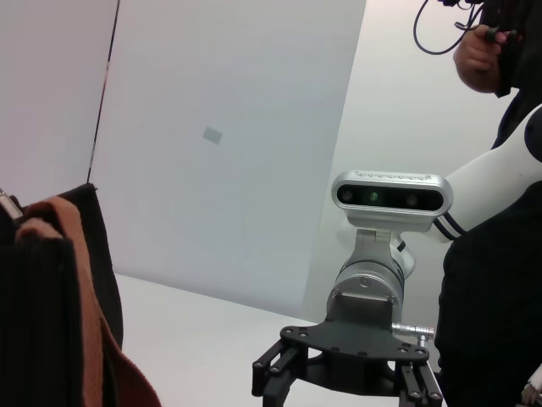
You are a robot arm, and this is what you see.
From where the picture was taken, point (293, 87) is about 87.9 centimetres away.
Of point (400, 151) and the pale wall at (229, 136), the one nearer the lens is the pale wall at (229, 136).
The distance from the camera to point (184, 333) is 71.7 centimetres.
The range from the camera to point (383, 22) is 188.8 centimetres.
In camera coordinates, point (31, 34) has a depth of 69.7 centimetres.
Seen from the camera, point (273, 138) lies at a depth of 89.2 centimetres.
The distance between the lens and point (449, 117) is 189.4 centimetres.
